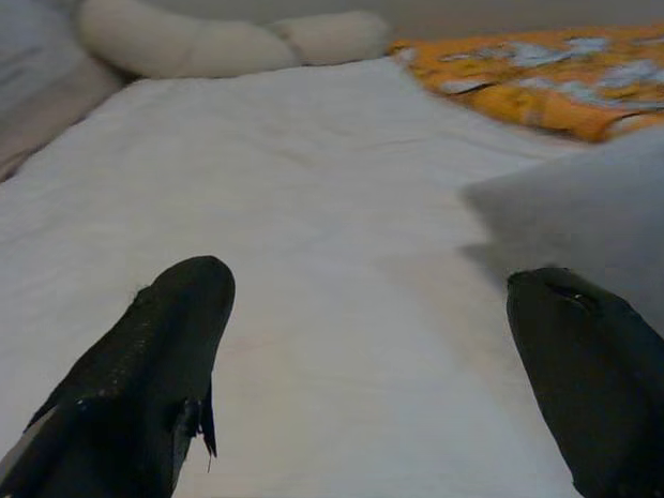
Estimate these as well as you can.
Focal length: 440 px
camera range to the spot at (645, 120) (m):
0.577
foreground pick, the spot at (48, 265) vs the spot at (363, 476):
spot at (363, 476)
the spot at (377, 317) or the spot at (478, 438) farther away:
spot at (377, 317)
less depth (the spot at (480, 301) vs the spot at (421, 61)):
spot at (480, 301)
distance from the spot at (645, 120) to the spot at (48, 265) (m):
0.755
